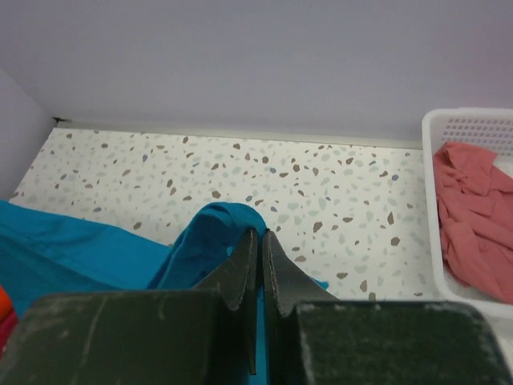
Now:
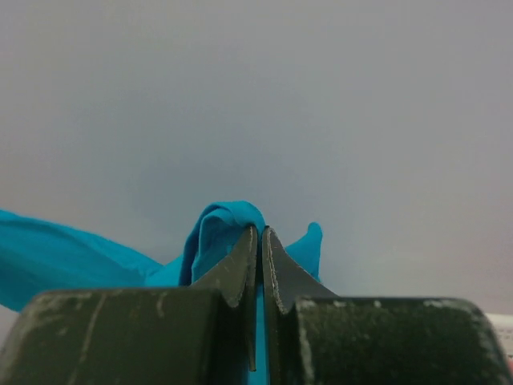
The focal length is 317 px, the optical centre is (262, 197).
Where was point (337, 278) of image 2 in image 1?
[357, 74]
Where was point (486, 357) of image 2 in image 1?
on the gripper
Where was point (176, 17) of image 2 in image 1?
out of view
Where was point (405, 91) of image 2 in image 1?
out of view
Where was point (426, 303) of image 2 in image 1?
on the gripper
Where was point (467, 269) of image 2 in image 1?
[488, 52]
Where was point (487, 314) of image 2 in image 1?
[487, 108]
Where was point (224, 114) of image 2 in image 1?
out of view
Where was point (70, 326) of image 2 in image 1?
on the gripper
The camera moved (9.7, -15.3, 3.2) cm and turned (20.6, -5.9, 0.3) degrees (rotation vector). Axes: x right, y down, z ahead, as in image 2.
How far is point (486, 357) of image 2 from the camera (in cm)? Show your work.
Same point in image 1: it moves with the camera, so can't triangulate
Depth ≈ 3.0 cm
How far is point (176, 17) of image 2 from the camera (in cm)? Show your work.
Same point in image 1: out of view, so can't triangulate
Depth ≈ 31.8 cm
